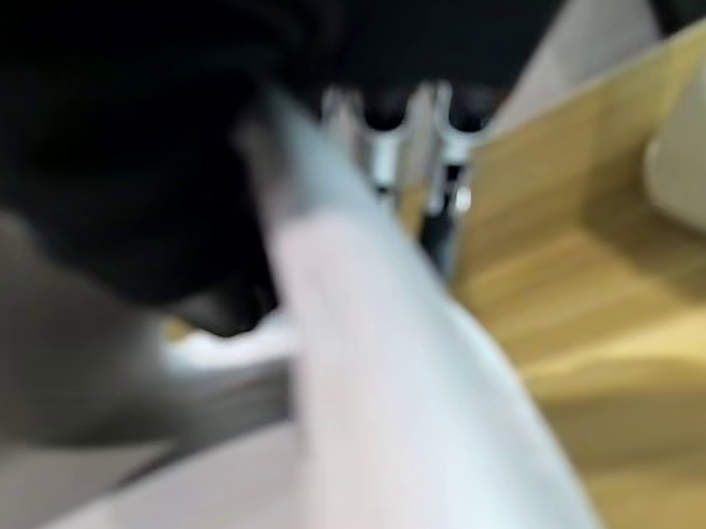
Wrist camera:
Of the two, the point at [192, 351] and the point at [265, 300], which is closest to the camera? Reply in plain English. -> Depth-wise, of the point at [192, 351] and the point at [265, 300], the nearer is the point at [265, 300].
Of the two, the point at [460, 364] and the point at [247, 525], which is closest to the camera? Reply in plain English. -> Depth-wise, of the point at [460, 364] and the point at [247, 525], the nearer is the point at [460, 364].
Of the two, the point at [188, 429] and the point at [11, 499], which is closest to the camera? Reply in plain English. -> Depth-wise, of the point at [188, 429] and the point at [11, 499], the nearer is the point at [11, 499].
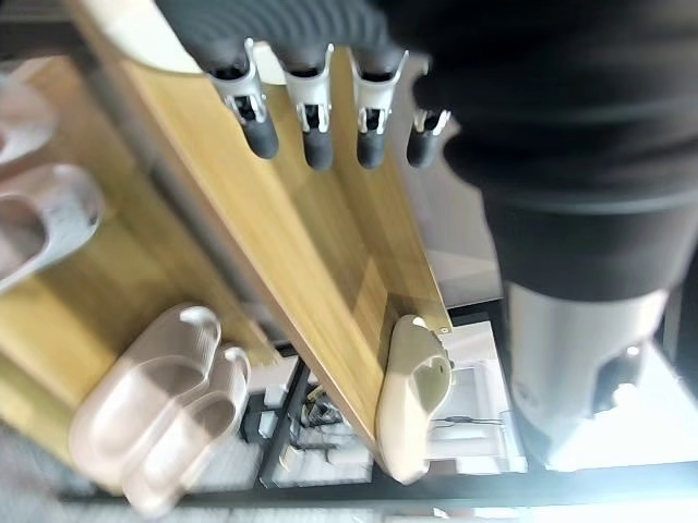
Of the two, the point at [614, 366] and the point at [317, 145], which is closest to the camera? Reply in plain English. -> Depth-wise, of the point at [614, 366] and the point at [317, 145], the nearer is the point at [614, 366].
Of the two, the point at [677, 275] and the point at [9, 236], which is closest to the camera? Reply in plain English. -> Depth-wise, of the point at [677, 275] and the point at [9, 236], the nearer is the point at [677, 275].
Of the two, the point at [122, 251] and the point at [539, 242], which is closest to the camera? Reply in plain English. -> Depth-wise, of the point at [122, 251] and the point at [539, 242], the nearer is the point at [539, 242].
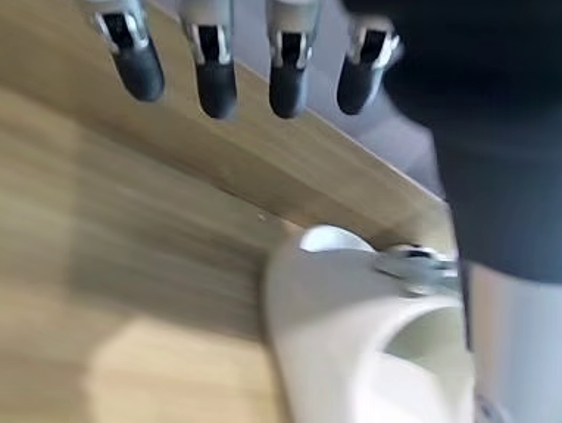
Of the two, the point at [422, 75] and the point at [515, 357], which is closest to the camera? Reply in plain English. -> Depth-wise, of the point at [422, 75] and the point at [515, 357], the nearer is the point at [422, 75].
